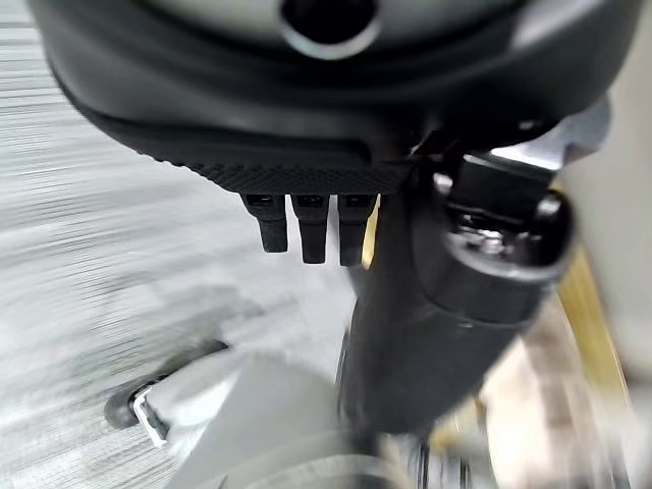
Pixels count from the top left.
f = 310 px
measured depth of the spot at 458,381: 85 mm.
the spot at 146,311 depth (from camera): 533 mm.
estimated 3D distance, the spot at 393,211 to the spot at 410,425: 78 mm.
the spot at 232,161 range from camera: 62 mm.
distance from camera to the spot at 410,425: 108 mm.
